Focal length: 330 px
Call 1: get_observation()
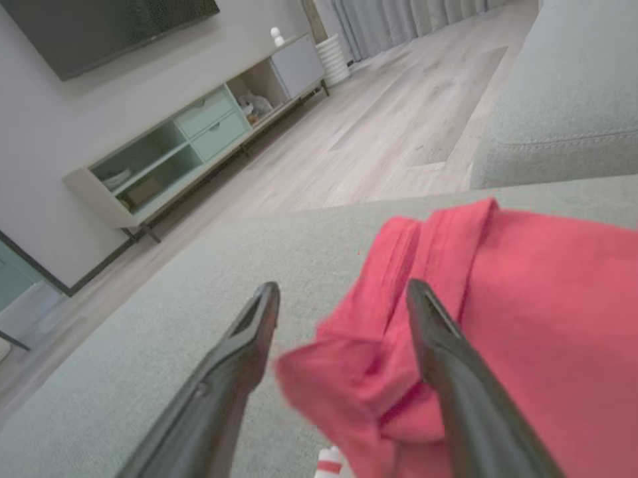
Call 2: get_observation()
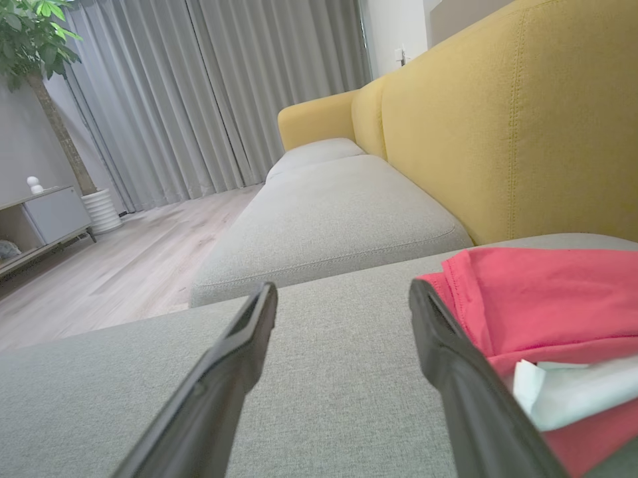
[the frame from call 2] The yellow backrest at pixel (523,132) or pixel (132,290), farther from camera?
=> pixel (132,290)
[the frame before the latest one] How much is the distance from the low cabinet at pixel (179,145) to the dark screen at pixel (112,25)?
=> 2.5 feet
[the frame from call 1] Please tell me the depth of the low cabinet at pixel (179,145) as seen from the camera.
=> 6.4 feet
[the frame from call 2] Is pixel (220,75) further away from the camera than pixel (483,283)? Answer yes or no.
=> yes
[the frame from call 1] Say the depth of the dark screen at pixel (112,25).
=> 6.4 feet
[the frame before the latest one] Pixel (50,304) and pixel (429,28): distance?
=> 12.1 feet
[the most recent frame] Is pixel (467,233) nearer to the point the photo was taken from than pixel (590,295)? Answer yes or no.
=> no
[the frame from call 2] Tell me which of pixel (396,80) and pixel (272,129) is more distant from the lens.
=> pixel (272,129)
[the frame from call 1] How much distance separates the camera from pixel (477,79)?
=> 5.1 feet
